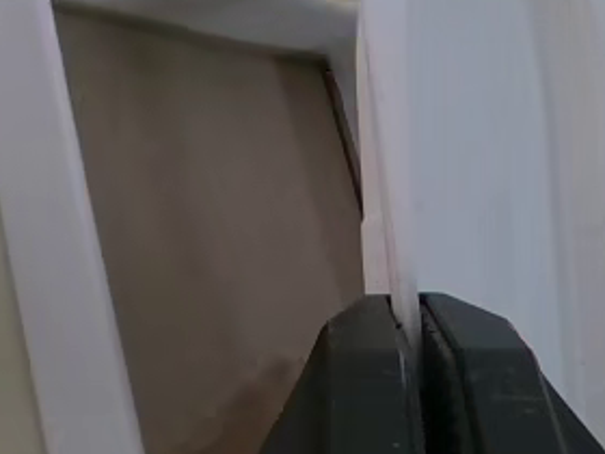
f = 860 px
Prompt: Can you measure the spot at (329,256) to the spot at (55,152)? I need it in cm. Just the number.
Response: 7.6

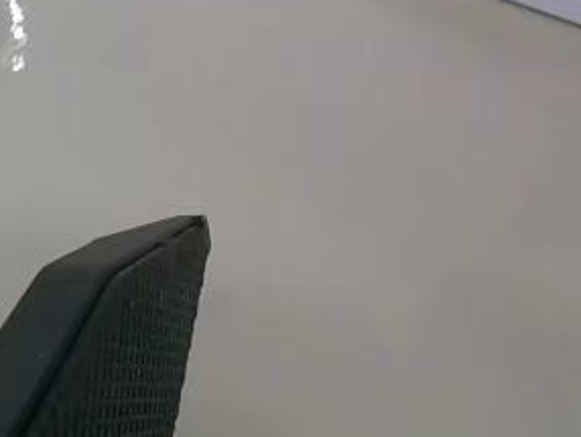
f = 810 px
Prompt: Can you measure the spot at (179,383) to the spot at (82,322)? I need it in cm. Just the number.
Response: 2.5

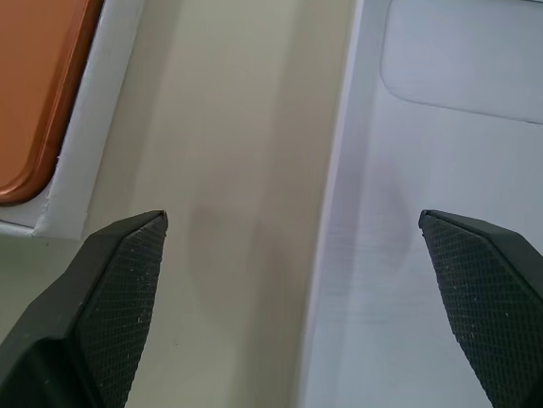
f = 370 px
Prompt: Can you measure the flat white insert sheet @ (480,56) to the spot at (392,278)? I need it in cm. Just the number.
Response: 8.4

